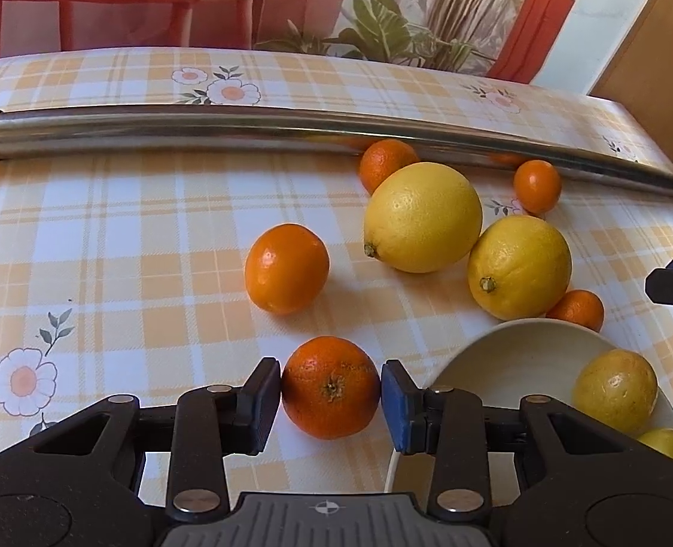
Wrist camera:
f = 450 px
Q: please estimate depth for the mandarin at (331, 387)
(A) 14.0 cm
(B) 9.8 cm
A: (A)
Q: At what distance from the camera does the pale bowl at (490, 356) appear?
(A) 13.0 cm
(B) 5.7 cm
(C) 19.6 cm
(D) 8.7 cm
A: (C)
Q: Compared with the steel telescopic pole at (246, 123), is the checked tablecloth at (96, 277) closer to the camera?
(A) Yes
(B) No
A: (A)
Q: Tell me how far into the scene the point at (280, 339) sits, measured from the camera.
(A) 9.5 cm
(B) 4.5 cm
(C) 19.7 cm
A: (C)
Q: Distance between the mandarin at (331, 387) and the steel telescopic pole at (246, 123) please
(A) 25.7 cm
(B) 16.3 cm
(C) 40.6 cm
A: (B)
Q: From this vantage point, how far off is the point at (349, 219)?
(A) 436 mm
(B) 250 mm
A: (B)
